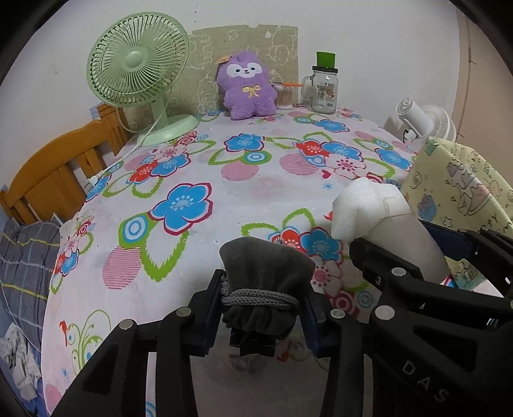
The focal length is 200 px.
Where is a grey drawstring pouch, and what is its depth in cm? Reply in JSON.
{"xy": [255, 264], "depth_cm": 9.8}
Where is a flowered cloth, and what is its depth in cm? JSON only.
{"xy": [150, 230], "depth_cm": 20.1}
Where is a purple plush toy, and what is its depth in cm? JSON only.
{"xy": [250, 96], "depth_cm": 40.3}
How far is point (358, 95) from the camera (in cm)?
55.8
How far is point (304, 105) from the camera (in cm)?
53.3
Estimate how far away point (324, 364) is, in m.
0.11
